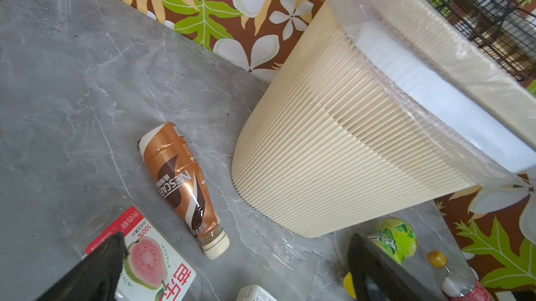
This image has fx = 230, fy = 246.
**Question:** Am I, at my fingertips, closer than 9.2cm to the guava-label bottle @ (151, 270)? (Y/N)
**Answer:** N.

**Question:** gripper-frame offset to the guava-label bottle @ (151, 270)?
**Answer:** Left 7.6cm, down 12.0cm, forward 6.4cm.

